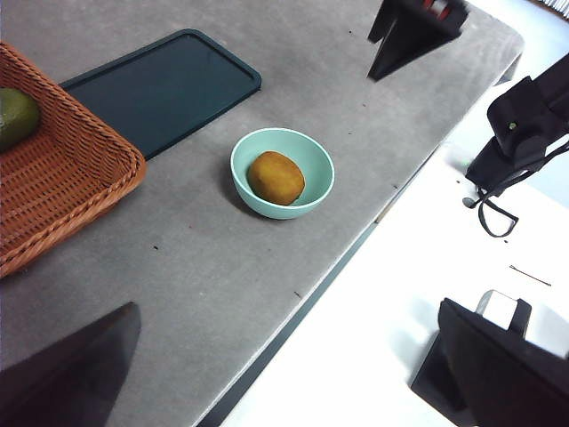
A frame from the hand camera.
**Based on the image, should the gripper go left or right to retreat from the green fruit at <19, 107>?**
right

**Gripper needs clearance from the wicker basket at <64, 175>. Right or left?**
right

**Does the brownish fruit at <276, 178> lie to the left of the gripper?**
yes

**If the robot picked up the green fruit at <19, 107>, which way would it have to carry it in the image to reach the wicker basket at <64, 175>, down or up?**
down

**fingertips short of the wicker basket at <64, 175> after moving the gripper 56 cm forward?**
no

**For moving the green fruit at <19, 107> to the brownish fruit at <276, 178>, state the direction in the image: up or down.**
down

